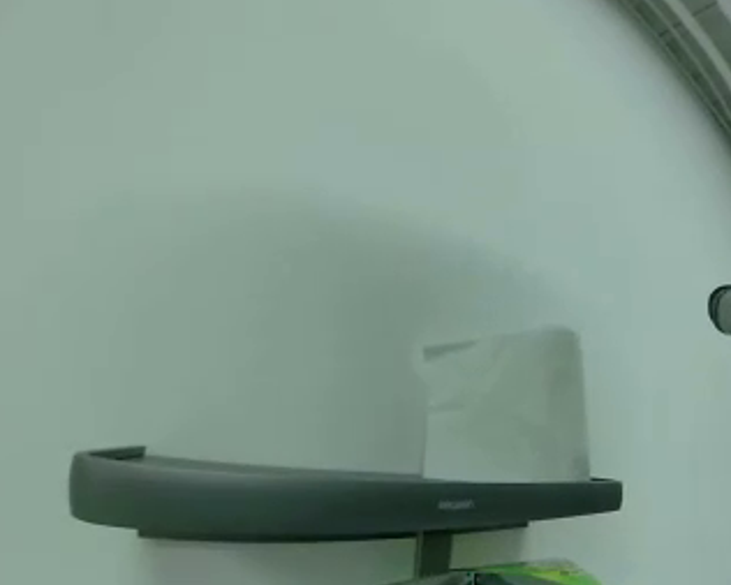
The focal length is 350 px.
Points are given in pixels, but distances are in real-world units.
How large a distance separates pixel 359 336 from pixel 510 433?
118mm

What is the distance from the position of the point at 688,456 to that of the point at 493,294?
16.60 inches

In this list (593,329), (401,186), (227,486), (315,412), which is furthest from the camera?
(593,329)

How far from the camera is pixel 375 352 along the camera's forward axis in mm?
236

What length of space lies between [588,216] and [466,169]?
0.18m

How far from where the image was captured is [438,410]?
0.23 meters

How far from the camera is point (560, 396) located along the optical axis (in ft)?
0.61

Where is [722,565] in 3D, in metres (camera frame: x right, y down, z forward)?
(0.664, 0.483, 0.293)

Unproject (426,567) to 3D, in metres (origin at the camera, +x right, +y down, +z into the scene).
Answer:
(0.021, 0.119, 0.120)

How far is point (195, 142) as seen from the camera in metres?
0.25

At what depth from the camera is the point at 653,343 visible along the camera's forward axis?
1.177ft

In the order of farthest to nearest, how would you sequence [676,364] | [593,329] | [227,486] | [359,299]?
[676,364], [593,329], [359,299], [227,486]

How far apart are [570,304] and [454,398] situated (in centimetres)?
18.5

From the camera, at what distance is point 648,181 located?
0.49m

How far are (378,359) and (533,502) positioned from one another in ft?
0.45

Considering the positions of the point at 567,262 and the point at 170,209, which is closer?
the point at 170,209

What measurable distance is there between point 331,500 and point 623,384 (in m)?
0.36

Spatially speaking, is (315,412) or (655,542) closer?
(315,412)

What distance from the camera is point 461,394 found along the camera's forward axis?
0.22 meters

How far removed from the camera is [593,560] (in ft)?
0.74

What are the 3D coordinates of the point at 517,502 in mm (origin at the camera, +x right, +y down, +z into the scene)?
(67, 96, 129)

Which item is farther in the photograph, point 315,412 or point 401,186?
point 401,186

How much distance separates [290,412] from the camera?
20.7 cm
